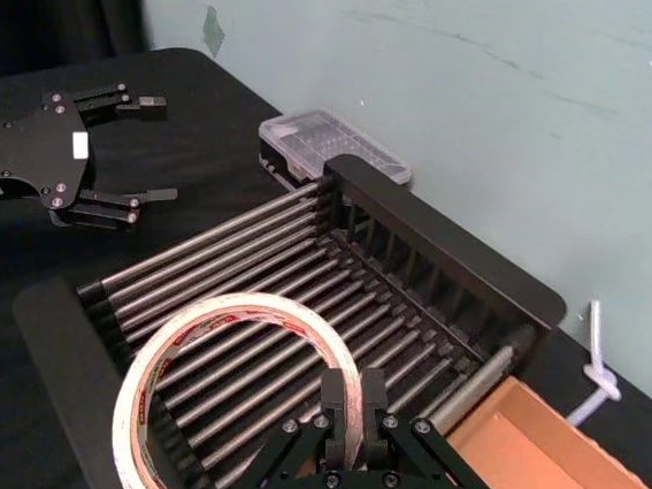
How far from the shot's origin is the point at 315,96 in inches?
20.78

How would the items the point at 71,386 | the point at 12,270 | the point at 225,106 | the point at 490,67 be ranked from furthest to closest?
the point at 225,106 > the point at 12,270 > the point at 490,67 > the point at 71,386

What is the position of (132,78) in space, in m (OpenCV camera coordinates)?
(-0.279, -0.240, 0.656)

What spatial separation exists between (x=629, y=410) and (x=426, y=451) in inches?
10.48

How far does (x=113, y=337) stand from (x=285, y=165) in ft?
0.757

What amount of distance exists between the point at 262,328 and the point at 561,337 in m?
0.241

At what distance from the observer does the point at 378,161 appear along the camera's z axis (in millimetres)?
436

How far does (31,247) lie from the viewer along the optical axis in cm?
41.0

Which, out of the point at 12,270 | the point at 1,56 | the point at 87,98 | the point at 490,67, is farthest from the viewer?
the point at 1,56

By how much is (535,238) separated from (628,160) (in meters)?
0.097

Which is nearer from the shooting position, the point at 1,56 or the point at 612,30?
the point at 612,30

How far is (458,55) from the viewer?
13.86 inches

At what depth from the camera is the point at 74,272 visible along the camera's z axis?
392 millimetres

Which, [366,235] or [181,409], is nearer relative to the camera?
[181,409]

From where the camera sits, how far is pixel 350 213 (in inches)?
15.15

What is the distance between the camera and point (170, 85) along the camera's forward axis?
2.112 ft

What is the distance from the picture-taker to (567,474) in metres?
0.289

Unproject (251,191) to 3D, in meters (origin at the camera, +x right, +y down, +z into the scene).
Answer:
(-0.079, -0.056, 0.479)

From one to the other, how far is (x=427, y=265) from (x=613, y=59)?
17.6 cm

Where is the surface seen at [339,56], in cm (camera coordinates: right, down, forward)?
(1.4, -19.4, 46.6)

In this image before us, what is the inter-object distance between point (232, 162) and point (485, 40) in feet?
0.970

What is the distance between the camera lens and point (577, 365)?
34.4cm

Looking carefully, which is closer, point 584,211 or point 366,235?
point 584,211
